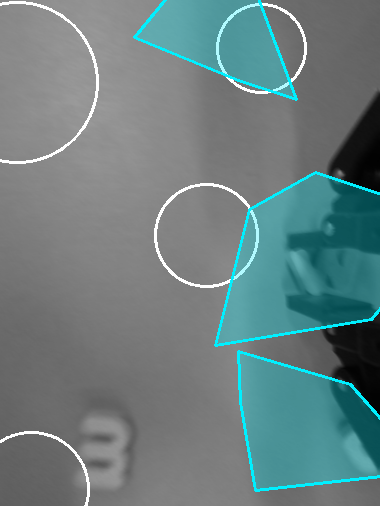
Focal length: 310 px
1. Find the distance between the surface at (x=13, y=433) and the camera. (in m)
0.166m
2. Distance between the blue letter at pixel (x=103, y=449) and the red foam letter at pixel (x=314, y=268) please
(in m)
0.144m
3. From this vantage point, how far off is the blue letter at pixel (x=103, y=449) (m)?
0.159m
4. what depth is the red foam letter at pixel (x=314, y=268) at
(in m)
0.154m
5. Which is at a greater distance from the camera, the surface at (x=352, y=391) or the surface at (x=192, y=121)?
the surface at (x=192, y=121)
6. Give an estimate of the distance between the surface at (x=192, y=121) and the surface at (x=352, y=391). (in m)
0.142m
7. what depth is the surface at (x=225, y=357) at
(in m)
0.167m
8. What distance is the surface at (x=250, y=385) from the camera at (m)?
0.168m
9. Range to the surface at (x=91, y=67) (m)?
0.162m
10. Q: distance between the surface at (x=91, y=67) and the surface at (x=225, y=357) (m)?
0.172m
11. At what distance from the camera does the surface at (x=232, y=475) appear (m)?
0.169m
